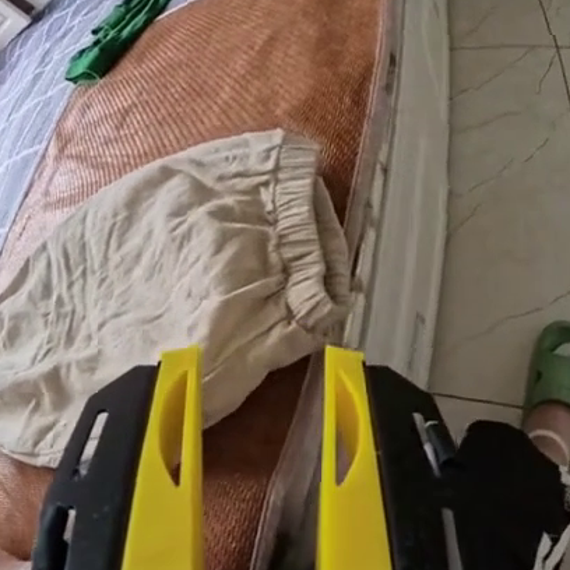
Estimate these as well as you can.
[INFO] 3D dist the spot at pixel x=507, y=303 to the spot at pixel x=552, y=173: 309 mm.
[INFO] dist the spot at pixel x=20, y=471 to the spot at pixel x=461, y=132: 1009 mm.
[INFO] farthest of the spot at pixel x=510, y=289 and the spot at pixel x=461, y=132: The spot at pixel x=461, y=132.
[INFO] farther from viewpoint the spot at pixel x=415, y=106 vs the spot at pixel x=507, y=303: The spot at pixel x=507, y=303.
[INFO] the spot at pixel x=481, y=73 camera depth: 851 mm.
